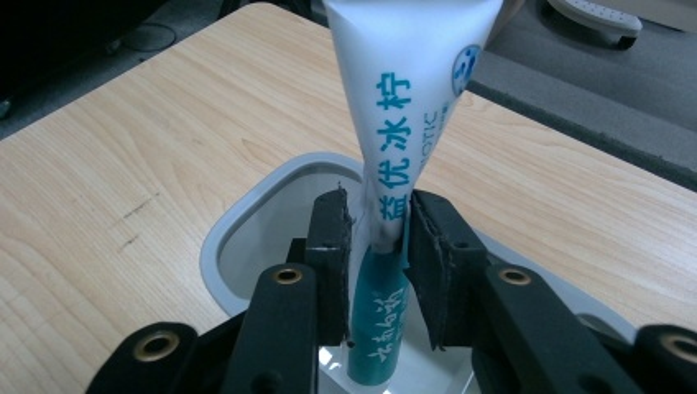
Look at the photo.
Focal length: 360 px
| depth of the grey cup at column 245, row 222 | 0.141 metres |
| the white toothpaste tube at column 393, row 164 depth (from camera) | 0.076 metres |
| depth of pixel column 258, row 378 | 0.048 metres |
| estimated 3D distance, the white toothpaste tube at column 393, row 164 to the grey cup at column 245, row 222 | 0.083 metres |
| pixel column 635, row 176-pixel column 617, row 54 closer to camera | pixel column 635, row 176 |
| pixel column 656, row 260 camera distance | 0.254 metres |
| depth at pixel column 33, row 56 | 1.086 metres |
